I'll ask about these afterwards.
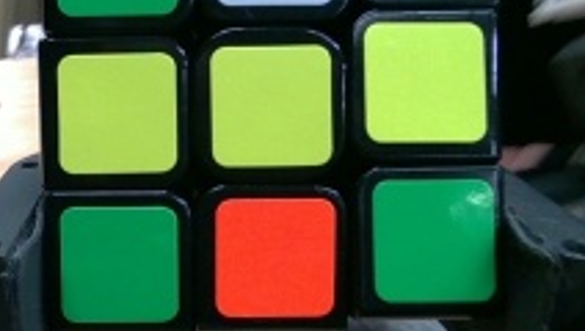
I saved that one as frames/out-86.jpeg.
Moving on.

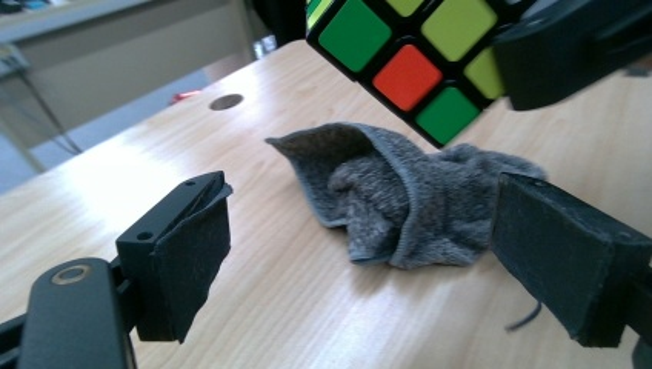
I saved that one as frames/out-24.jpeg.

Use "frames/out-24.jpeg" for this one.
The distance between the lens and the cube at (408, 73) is 9.7cm.
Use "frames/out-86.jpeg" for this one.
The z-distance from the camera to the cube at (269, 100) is 8.1cm.
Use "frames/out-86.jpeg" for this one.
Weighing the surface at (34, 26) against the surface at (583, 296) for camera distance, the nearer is the surface at (583, 296).
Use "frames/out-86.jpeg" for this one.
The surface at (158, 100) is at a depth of 8.0cm.
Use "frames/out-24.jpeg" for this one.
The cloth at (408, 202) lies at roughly 20.5cm from the camera.
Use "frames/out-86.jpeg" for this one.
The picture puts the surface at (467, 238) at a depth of 8.7cm.
